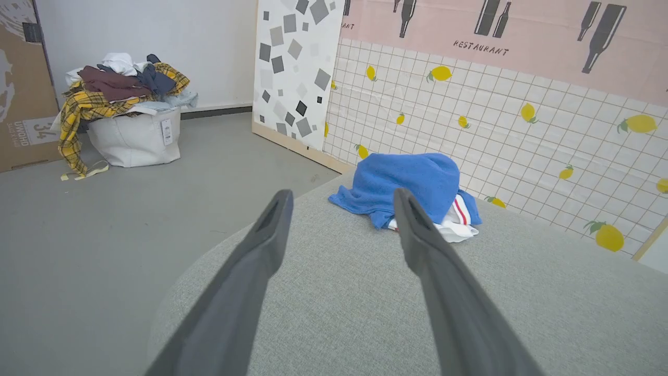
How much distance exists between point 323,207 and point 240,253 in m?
0.330

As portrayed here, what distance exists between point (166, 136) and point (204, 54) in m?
0.727

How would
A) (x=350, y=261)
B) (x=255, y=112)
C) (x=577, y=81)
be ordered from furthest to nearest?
(x=255, y=112)
(x=577, y=81)
(x=350, y=261)

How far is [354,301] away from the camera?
10.18 inches

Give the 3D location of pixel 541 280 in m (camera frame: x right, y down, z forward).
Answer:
(0.262, 0.128, 0.307)

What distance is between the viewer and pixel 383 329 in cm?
23.6

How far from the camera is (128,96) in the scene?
0.953 meters

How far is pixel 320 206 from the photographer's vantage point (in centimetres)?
40.8

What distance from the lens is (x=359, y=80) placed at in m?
1.096

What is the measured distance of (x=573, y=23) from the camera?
0.680m

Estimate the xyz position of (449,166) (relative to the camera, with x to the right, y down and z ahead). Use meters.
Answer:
(0.178, -0.018, 0.387)

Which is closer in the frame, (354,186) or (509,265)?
(509,265)

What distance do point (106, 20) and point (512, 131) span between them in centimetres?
179.9

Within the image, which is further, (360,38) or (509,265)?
(360,38)

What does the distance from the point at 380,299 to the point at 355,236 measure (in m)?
0.097

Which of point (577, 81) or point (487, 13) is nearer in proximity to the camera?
point (577, 81)

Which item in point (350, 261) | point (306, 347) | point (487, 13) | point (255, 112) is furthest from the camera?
point (255, 112)

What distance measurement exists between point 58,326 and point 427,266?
85.4 centimetres

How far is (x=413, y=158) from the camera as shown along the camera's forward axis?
1.235 feet

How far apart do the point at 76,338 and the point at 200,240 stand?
0.359m

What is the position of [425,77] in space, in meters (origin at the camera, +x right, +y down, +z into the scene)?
(0.346, -0.379, 0.948)

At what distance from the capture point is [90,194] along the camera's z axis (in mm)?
920

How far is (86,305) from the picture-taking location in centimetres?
58.5
